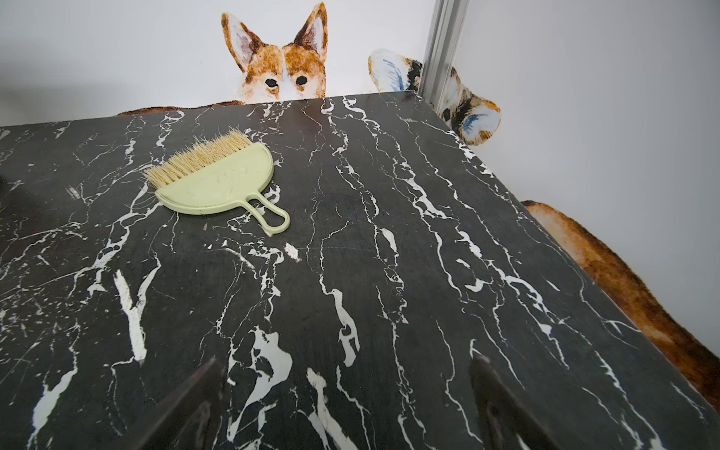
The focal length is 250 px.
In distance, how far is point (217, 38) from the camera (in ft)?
1.149

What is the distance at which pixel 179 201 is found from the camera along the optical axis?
23.8 centimetres

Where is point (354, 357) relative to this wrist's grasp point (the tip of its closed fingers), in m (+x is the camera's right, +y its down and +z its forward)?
(0.002, 0.029, 0.070)

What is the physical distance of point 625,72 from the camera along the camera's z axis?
0.705 ft

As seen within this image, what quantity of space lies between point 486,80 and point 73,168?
520 millimetres

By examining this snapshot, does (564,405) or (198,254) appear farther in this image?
(198,254)

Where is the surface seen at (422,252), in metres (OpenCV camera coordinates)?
(0.063, 0.020, 0.219)

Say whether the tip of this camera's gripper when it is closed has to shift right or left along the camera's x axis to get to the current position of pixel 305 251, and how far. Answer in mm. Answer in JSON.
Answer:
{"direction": "left", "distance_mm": 38}

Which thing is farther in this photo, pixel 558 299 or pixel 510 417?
pixel 558 299

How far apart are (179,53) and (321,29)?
0.661 ft

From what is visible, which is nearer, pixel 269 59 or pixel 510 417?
pixel 510 417

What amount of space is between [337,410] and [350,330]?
0.144 feet

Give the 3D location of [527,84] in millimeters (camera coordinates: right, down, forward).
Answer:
(211, -158, 298)

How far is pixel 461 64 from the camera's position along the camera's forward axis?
390 millimetres

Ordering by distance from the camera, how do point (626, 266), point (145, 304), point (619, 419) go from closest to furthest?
point (619, 419) < point (145, 304) < point (626, 266)

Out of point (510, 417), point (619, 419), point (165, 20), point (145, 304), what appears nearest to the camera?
point (510, 417)

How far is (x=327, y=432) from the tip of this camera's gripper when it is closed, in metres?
0.073

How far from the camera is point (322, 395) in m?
0.151

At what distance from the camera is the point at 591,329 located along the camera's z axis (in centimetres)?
18.0

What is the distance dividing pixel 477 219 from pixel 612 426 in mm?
153

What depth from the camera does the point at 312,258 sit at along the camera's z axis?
0.212 meters

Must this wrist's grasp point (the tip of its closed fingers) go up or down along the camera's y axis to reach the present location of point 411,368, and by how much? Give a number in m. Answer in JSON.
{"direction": "down", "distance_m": 0.033}

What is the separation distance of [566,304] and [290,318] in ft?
0.683

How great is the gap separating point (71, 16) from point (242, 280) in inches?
15.40

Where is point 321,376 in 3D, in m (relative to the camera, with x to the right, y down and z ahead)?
(-0.018, 0.086, 0.158)

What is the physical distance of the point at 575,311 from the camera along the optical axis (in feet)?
0.619

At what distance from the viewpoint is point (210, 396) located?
3.12 inches
